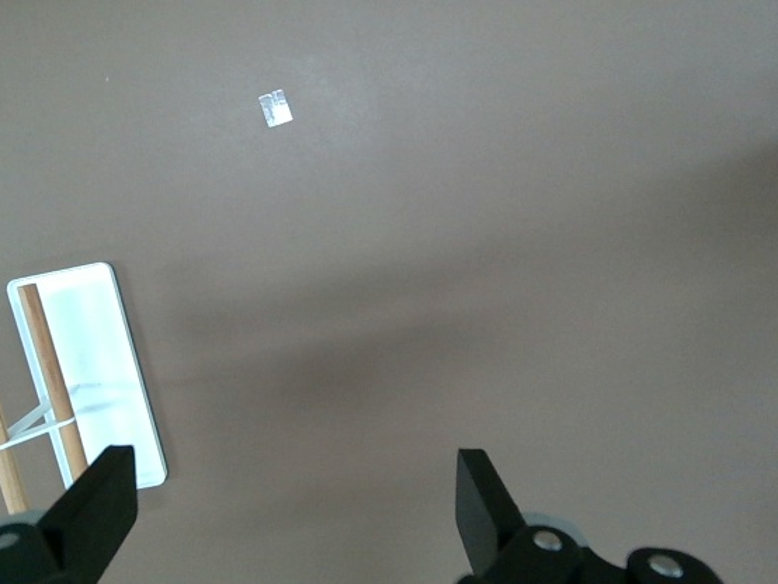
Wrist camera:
Only counting the approach direction, the narrow white tray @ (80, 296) is forward of the fingertip plane by 372 mm.
For the tool tip to get to the small white scrap, move it 45 mm left, 172 mm up and 362 mm forward.
To reach the narrow white tray, the hand has to go left.
